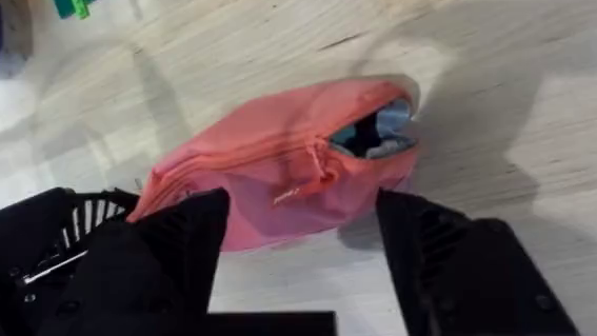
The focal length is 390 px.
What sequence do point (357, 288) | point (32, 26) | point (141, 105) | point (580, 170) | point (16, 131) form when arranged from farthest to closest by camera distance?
1. point (16, 131)
2. point (32, 26)
3. point (141, 105)
4. point (357, 288)
5. point (580, 170)

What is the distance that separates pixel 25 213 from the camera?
222 mm

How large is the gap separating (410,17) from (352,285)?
195 millimetres

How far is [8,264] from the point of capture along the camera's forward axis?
21.5cm

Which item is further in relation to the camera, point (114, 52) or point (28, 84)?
point (28, 84)

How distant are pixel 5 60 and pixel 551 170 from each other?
0.451 meters

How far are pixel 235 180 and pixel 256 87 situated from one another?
0.099 metres

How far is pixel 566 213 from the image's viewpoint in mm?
235

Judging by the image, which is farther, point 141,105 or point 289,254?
point 141,105

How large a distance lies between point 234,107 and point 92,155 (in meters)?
0.161

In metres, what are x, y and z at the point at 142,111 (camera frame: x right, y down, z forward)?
(-0.135, -0.049, 0.335)

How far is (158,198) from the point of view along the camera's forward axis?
0.244 meters

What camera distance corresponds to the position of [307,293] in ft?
1.012

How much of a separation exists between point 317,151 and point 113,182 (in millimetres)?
243

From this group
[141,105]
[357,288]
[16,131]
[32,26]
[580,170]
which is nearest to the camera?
[580,170]

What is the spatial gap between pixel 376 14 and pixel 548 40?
0.102 m

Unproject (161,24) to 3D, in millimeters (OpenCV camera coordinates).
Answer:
(-111, -116, 314)

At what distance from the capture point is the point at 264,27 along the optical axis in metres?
0.283

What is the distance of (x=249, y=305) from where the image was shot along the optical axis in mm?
331

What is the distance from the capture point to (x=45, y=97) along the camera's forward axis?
37.3 centimetres

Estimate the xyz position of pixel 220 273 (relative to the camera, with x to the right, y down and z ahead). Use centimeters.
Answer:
(-6.8, 9.2, 33.6)

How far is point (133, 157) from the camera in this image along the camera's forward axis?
1.141 ft

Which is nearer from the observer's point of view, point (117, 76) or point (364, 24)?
point (364, 24)
